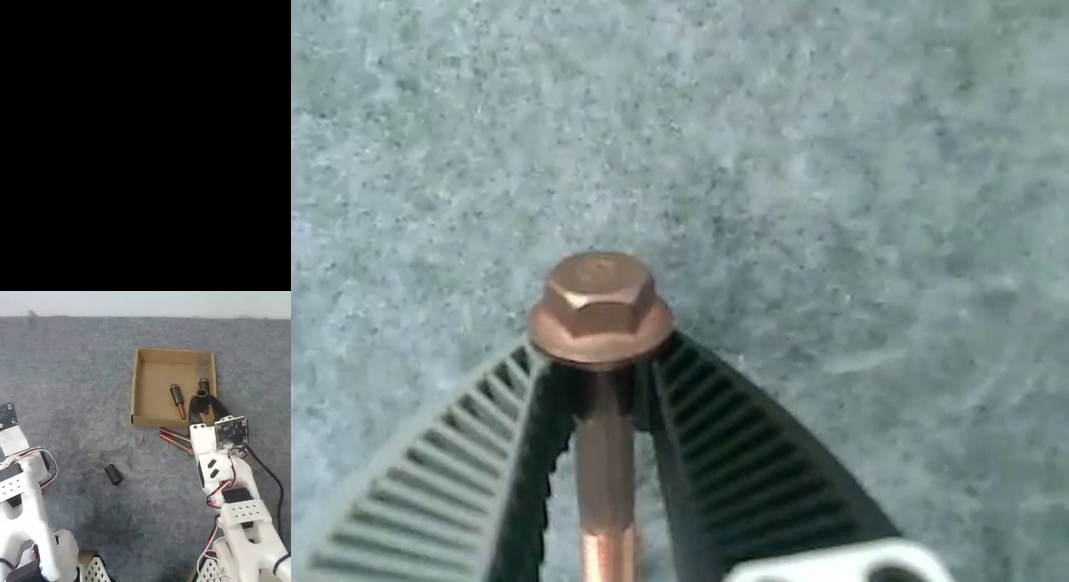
> Who is nearer to the camera, the surface at (649, 138) or the bolt located at (607, 472)?
the bolt located at (607, 472)
> Which is the far one, the surface at (651, 329) or the surface at (642, 559)?
the surface at (642, 559)
> From where this photo was taken, how far away is the surface at (685, 406)?
10.7 centimetres
> Work out how far the surface at (439, 427) is from the camera's viewpoint.
10.0 centimetres
> Where along the depth axis is the surface at (439, 337), counting from the camera?
15.4 centimetres
